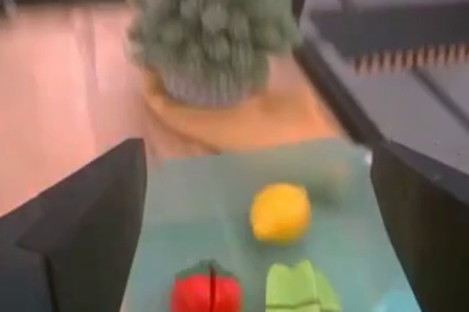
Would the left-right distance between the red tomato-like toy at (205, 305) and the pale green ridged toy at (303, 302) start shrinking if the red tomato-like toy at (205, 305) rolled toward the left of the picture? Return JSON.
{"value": "no"}
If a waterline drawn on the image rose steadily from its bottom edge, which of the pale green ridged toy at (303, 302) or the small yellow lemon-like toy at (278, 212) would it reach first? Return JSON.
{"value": "the pale green ridged toy"}
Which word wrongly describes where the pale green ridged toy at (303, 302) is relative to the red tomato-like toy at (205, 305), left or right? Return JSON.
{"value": "left"}
